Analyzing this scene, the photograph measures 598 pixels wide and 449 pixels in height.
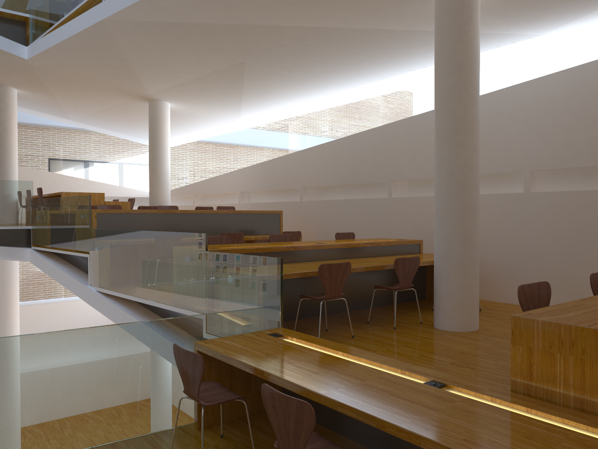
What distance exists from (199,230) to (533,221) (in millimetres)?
4690

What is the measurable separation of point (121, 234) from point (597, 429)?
17.5 feet

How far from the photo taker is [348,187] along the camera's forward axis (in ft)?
29.7

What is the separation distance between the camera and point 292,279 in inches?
215

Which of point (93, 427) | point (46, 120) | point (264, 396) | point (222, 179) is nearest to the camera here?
point (264, 396)

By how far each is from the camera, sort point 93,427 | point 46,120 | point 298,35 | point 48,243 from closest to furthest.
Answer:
point 93,427
point 298,35
point 48,243
point 46,120

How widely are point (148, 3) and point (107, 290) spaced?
11.4 feet

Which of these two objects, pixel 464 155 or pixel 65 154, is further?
pixel 65 154

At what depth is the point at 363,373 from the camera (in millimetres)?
2860

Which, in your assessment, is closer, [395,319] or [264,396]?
[264,396]

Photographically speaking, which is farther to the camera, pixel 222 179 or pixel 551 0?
pixel 222 179

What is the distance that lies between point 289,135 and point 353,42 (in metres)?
3.68

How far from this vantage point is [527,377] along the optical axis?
252cm

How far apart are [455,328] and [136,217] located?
4.64 meters

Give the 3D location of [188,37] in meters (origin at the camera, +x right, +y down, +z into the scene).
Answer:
(-1.46, -2.47, 6.84)

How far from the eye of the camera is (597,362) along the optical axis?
7.45ft

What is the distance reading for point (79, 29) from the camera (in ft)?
22.9

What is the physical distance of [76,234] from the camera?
288 inches

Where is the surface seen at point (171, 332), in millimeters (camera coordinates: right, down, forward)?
(-883, 745, 3582)

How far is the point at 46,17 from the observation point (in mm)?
8135

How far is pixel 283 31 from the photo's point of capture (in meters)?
6.45

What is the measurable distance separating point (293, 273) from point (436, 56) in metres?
2.54

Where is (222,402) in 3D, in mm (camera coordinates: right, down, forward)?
(-445, 1030, 3000)
